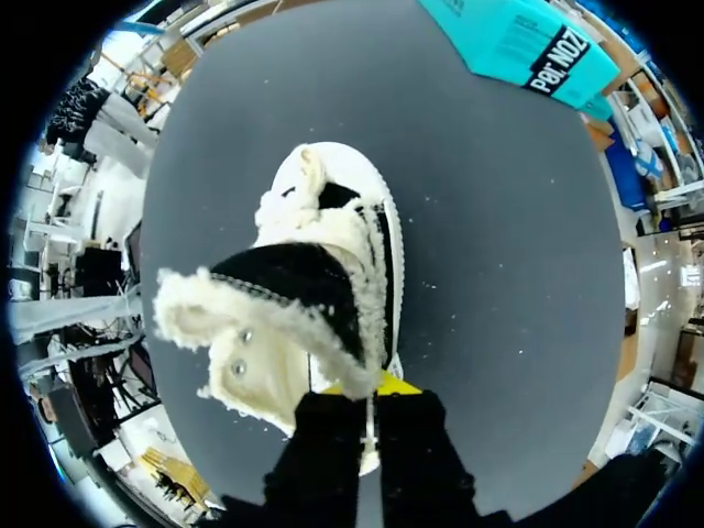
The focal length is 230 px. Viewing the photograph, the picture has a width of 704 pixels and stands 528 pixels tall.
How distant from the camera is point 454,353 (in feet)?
0.594

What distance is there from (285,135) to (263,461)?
0.362 metres

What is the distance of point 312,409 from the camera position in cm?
7.1

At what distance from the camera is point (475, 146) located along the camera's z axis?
182 millimetres

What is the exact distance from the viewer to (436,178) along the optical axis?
0.601 feet

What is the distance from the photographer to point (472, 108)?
18.2 cm

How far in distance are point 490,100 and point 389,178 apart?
17.8cm

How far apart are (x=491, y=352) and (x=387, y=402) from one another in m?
0.148

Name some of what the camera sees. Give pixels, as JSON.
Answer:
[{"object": "tongue", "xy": [287, 286]}]

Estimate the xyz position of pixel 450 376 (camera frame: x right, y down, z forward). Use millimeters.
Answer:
(73, 84, 181)

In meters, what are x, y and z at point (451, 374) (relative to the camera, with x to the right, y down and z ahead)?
(0.074, 0.082, 0.181)

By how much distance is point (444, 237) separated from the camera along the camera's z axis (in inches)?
7.19

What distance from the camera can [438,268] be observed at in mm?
183

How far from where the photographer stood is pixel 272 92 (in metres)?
0.192

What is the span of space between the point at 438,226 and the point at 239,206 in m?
0.186
